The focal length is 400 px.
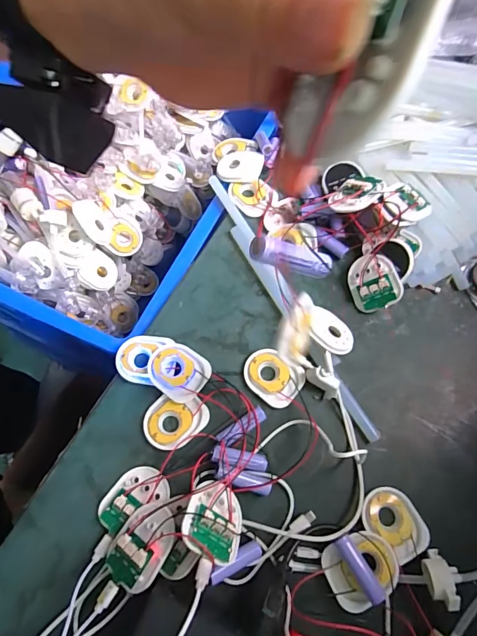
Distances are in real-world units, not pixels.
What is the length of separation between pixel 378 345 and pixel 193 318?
0.647ft

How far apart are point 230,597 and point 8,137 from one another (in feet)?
1.773

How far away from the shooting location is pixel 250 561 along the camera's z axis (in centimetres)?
32.5

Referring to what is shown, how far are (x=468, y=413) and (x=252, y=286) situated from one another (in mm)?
253

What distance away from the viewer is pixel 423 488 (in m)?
0.366

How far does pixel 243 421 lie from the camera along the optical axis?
37.0cm

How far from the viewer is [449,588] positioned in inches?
12.14

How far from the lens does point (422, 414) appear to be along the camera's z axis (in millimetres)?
393

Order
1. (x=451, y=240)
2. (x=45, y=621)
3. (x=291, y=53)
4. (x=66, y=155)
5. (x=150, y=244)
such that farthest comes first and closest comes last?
(x=150, y=244), (x=451, y=240), (x=45, y=621), (x=66, y=155), (x=291, y=53)

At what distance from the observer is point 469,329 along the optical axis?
431mm

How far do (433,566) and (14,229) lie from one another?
21.89 inches

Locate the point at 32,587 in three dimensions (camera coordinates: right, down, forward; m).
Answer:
(-0.165, 0.216, 0.319)

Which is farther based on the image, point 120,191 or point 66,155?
point 120,191

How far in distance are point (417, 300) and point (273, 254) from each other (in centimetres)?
30.1

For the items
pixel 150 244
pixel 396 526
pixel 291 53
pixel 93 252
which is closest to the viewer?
pixel 291 53

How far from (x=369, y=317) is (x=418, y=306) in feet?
0.191

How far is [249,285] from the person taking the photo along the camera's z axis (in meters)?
0.443

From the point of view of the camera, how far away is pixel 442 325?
43.2 centimetres

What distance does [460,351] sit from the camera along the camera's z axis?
1.380 ft

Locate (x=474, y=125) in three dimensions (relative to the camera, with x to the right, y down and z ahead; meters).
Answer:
(0.287, -0.234, 0.484)

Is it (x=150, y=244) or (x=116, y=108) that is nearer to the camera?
(x=116, y=108)

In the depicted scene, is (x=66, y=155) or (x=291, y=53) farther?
(x=66, y=155)

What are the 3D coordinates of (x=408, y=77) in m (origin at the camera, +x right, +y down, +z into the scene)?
(0.037, -0.053, 0.087)
